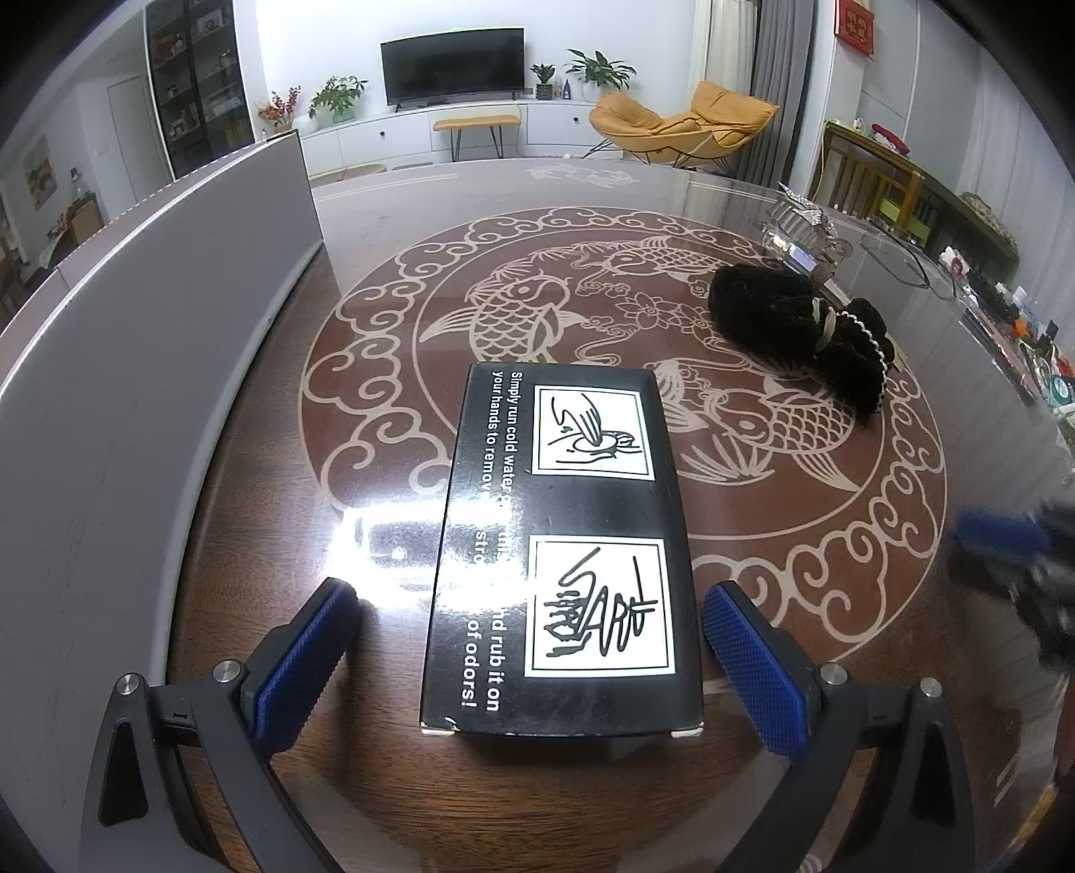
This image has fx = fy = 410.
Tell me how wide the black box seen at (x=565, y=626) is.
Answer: It measures about 6.0 cm.
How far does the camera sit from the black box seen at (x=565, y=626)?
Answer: Close to 8.4 cm.
